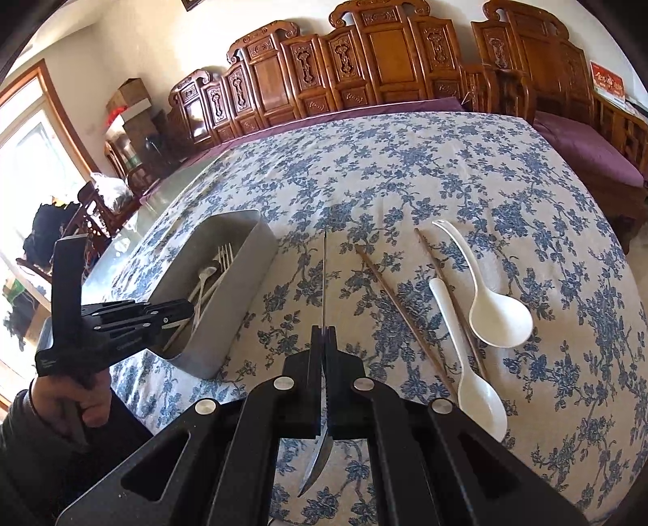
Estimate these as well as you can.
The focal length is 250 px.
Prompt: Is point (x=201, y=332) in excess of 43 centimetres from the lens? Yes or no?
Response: no

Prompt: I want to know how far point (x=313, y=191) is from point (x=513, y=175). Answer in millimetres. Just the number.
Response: 329

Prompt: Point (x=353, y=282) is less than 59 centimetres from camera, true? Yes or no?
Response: yes

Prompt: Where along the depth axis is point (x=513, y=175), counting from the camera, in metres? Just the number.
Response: 0.278

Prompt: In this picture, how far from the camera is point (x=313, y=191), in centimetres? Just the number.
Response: 39.1

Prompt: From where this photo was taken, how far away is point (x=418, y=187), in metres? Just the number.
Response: 0.320

